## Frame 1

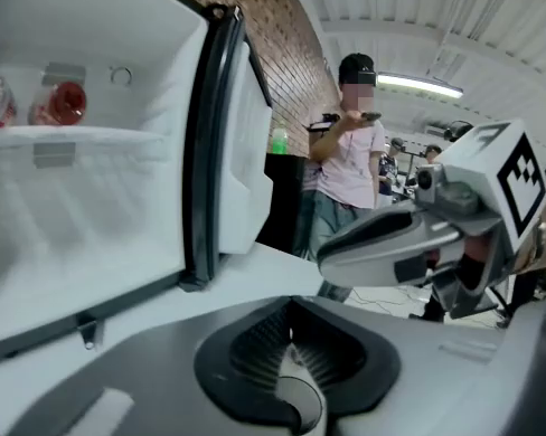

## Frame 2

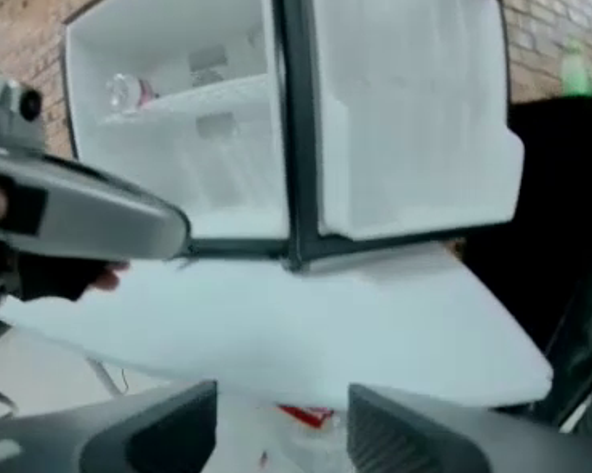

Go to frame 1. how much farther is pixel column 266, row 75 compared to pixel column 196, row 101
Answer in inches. Estimated 25.6 inches.
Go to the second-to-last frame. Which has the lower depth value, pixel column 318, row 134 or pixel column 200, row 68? Pixel column 200, row 68 is closer to the camera.
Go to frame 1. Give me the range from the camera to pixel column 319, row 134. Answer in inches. 31.7 inches from the camera.
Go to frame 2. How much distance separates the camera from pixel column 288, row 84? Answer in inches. It's roughly 9.3 inches from the lens.
